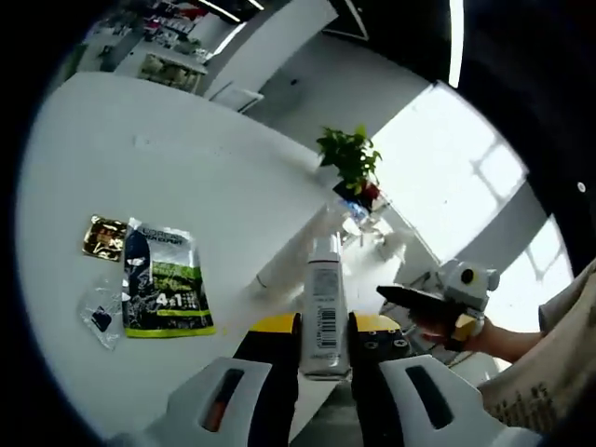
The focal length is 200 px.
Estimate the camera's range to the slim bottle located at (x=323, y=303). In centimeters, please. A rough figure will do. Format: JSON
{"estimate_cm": 11}
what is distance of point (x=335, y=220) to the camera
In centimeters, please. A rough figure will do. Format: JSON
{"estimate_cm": 23}
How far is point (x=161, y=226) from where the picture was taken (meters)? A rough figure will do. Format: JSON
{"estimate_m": 0.22}
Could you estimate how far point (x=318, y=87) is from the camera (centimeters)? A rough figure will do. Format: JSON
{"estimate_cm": 234}
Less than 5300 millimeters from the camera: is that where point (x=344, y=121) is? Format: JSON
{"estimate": true}
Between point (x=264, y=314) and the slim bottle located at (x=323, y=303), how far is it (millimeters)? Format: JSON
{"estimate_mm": 196}
